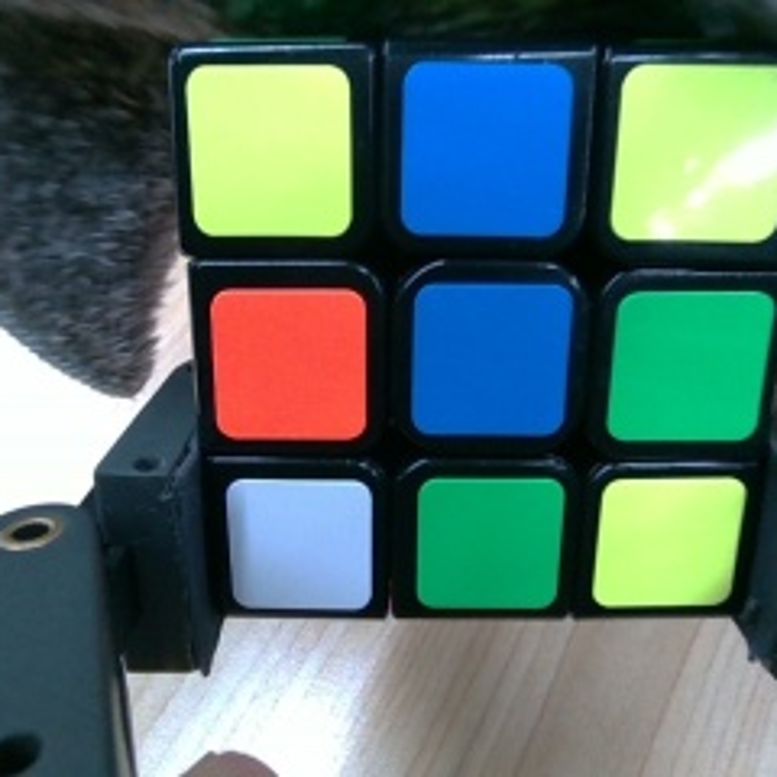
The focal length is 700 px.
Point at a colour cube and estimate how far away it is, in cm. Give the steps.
Pixel: (487, 218)
Endpoints: (492, 46), (492, 613)
Size in the image = 613 - 46 = 567 px
Physical size ≈ 6.1 cm
Distance from the camera = focal length · physical size / size in the image = 700 · 6.1 / 567 = 7.5 cm
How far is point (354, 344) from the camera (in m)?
0.08
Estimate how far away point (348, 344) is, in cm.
7.6
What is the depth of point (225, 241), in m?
0.07
